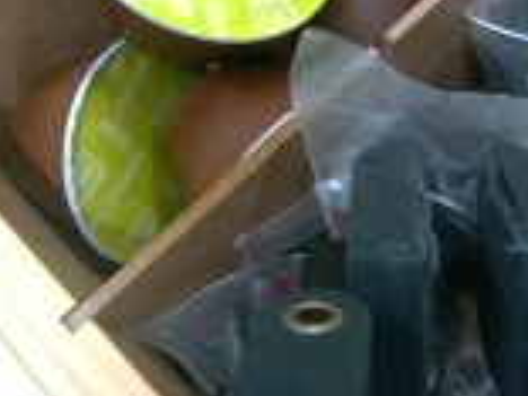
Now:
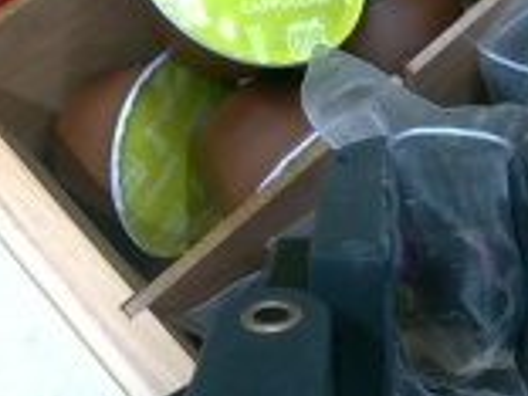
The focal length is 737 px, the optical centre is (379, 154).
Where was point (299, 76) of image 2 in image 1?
[278, 62]
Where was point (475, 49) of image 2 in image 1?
[463, 16]
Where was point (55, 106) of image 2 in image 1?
[9, 104]
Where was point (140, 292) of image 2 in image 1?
[84, 302]
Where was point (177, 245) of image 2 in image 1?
[146, 251]
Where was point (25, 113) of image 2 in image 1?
out of view
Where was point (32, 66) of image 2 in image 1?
out of view
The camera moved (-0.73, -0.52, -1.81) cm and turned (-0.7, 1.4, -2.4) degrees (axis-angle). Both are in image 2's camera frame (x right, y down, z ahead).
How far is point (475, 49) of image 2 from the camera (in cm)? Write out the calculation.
Match in image 1: (463, 16)
Lens distortion: small
With the camera's turn undone = (463, 16) rotated by (0.7, -1.4, 2.4) degrees = (451, 10)
Parallax in y = 10 − 49 = -39 px
Pixels from centre = 10 − 154 = -144 px
Depth = (focal length × move down − pixels from centre × move ahead) ÷ parallax = (737 × (-0.52) − (-144) × (-1.81)) ÷ (-39) = (-383.24 − 260.64) ÷ (-39) = -643.88 ÷ (-39) = 16.5 cm
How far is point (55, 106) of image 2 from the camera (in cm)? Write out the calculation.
Match in image 1: (9, 104)
Lens distortion: small
With the camera's turn undone = (9, 104) rotated by (0.7, -1.4, 2.4) degrees = (-12, 78)
Parallax in x = -12 − 55 = -67 px
Pixels from centre = -12 − 379 = -391 px
Depth = (focal length × move right − pixels from centre × move ahead) ÷ parallax = (737 × (-0.73) − (-391) × (-1.81)) ÷ (-67) = (-538.01 − 707.71) ÷ (-67) = -1245.72 ÷ (-67) = 18.6 cm
